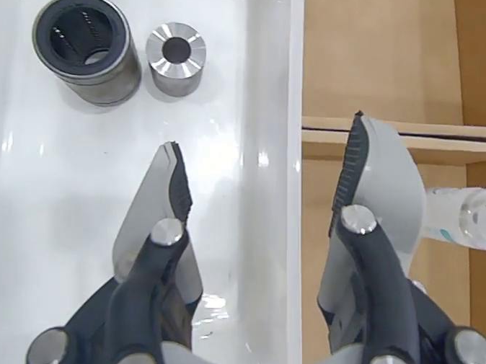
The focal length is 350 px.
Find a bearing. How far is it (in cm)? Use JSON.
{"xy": [82, 49], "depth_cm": 23.5}
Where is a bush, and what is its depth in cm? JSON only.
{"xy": [177, 57], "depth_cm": 22.8}
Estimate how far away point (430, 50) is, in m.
0.334
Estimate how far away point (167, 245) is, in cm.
8.5
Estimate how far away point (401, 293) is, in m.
0.073
